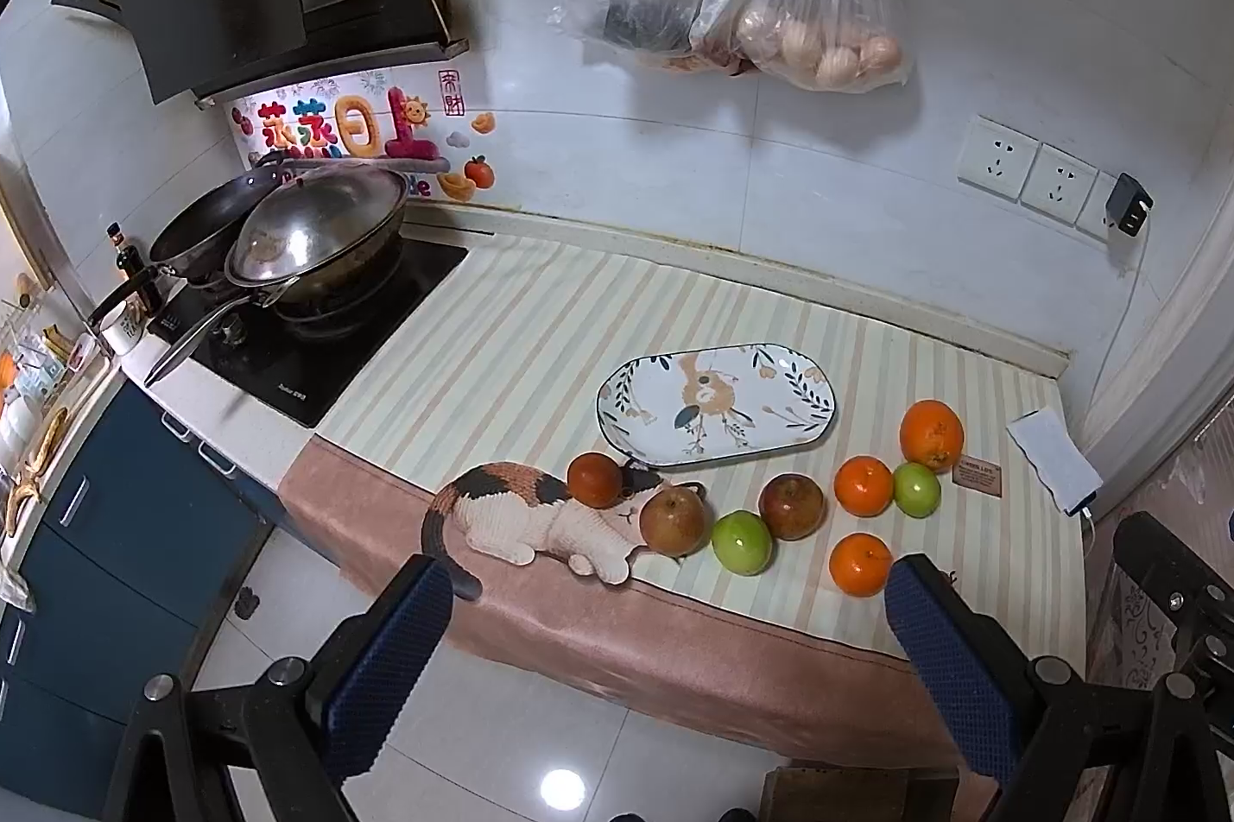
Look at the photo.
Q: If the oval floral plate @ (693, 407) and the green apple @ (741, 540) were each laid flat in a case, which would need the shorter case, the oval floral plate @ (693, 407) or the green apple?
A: the green apple
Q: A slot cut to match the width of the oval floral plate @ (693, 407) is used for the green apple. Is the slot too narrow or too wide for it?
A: too wide
